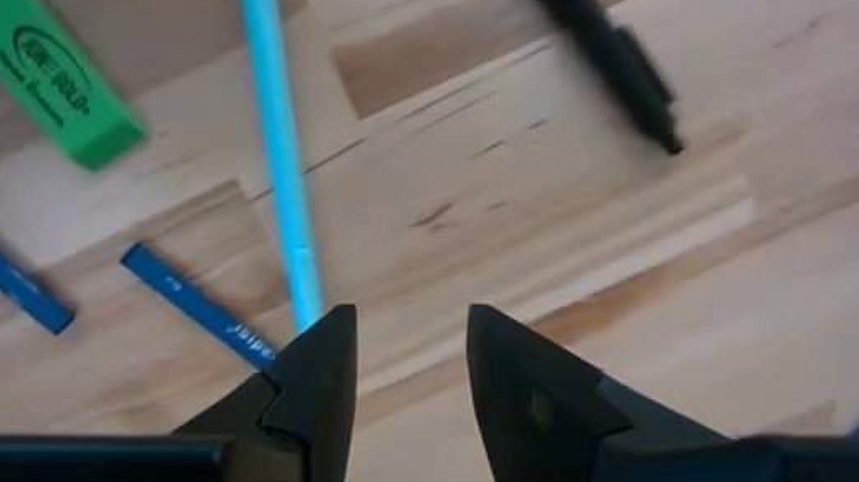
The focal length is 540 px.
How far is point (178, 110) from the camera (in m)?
0.150
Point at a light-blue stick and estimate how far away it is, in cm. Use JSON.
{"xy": [299, 226], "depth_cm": 16.2}
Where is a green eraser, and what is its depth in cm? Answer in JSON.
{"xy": [5, 20], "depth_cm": 13.3}
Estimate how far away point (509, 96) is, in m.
0.160
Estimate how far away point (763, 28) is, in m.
0.162
